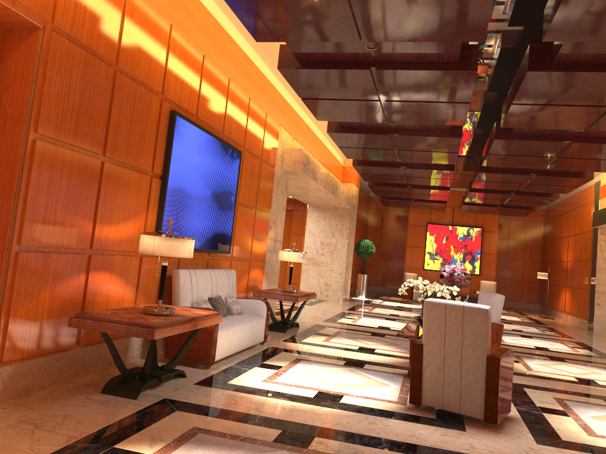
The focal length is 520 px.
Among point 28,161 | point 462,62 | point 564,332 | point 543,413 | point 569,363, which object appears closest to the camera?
point 28,161

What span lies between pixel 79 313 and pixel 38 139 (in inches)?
57.6

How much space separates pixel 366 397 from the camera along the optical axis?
4739mm

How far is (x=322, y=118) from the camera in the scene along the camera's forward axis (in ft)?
25.8

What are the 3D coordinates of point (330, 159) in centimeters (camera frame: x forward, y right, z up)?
(1379, 72, 122)

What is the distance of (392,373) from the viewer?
5903 millimetres

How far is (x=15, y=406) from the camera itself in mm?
3569

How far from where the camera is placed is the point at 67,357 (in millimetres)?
4276

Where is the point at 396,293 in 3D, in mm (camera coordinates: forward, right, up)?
(21708, 3858, -3624)

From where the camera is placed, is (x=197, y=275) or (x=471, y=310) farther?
(x=197, y=275)

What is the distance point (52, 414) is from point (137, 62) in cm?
303

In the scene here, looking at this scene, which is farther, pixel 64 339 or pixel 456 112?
pixel 456 112

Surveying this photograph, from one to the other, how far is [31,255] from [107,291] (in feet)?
3.34

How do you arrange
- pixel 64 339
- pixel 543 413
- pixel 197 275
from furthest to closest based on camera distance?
pixel 197 275, pixel 543 413, pixel 64 339

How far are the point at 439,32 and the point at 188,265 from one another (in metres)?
3.72

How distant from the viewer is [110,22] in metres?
4.41

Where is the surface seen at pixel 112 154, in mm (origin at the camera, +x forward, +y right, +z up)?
(4569, -1663, 449)

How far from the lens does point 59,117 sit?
12.8 ft

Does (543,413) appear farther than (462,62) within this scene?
No

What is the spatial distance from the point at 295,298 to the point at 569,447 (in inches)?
177

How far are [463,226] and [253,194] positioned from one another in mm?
12894

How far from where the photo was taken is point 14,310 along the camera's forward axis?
362cm

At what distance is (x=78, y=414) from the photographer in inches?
140
